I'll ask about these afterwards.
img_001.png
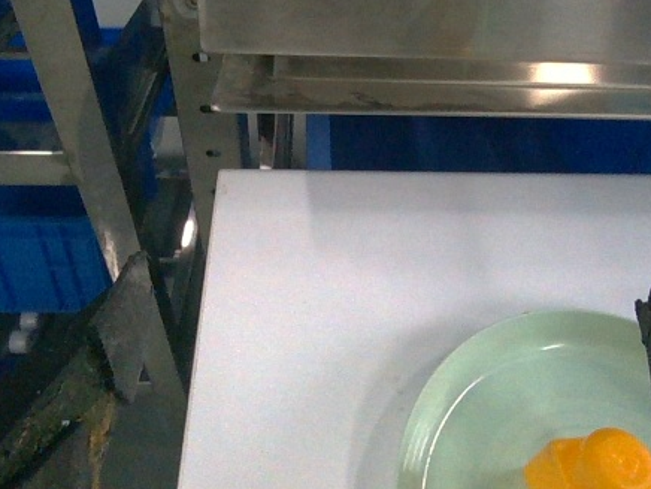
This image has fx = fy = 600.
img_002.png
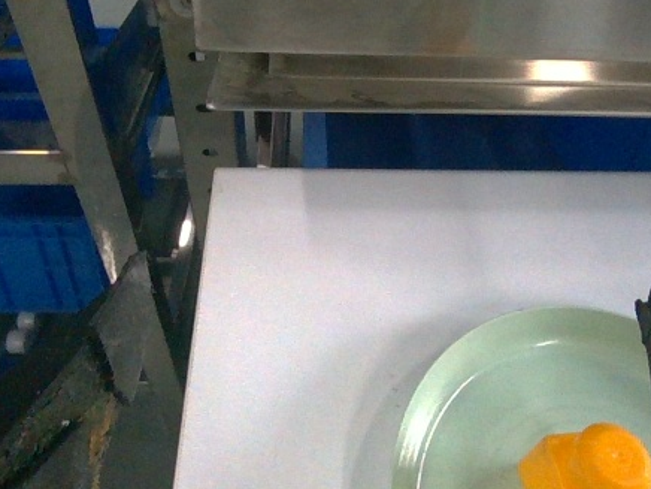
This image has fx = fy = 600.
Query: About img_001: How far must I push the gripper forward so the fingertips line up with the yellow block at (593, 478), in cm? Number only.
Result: 4.4
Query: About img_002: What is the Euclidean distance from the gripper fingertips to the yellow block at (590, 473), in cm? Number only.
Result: 14.8
